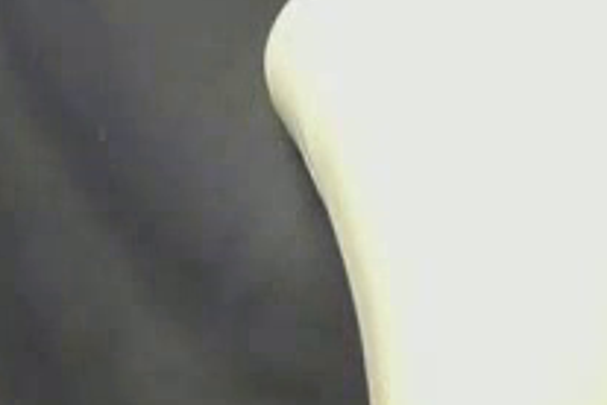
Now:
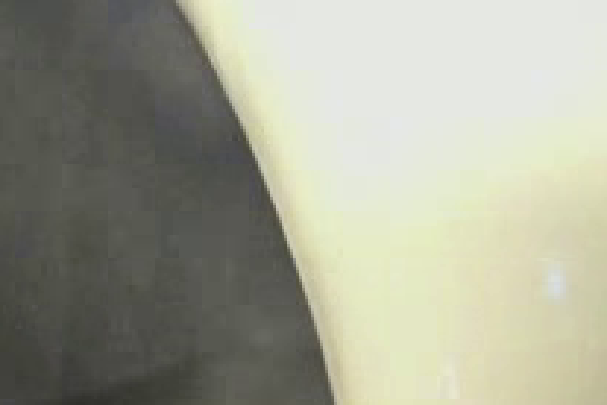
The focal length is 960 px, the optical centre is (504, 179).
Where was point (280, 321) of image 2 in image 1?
out of view
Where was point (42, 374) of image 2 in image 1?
out of view
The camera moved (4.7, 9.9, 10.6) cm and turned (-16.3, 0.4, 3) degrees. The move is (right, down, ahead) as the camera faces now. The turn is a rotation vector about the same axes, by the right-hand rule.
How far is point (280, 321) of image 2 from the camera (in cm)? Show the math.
Same point in image 1: out of view, so can't triangulate
Depth ~ 18.5 cm
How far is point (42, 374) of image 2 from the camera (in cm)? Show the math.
Same point in image 1: out of view, so can't triangulate
Depth ~ 18.1 cm
